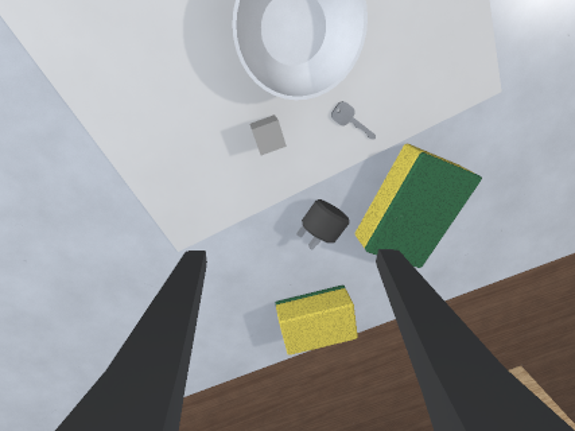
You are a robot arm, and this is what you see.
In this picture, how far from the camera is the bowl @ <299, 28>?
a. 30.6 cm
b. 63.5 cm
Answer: a
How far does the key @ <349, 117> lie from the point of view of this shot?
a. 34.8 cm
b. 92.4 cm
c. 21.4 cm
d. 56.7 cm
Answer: a
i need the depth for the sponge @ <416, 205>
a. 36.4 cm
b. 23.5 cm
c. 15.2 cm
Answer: a
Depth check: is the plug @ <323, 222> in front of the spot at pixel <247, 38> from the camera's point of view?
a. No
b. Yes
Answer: a
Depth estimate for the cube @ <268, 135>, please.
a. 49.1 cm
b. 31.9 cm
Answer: b
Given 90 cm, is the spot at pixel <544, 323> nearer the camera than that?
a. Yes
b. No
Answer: b
